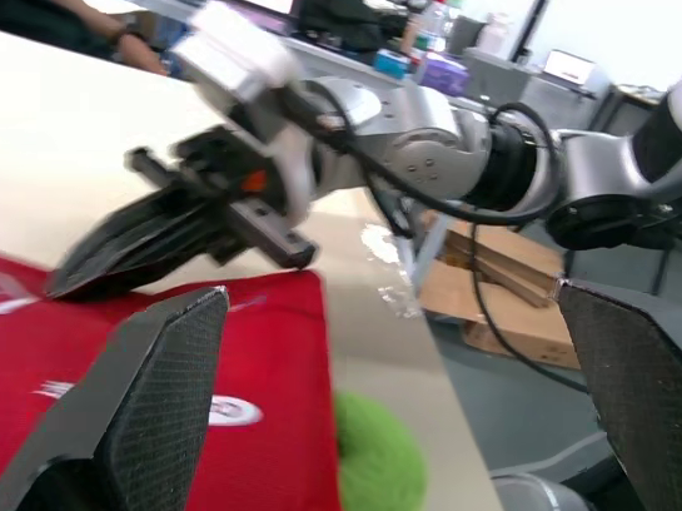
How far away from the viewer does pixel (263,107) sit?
21.9 cm
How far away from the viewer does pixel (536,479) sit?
36.9 cm
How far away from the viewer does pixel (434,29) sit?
128.3 cm
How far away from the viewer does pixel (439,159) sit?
29.2 cm
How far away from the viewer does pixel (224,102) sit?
21.6 cm
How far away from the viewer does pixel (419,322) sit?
32.7 cm
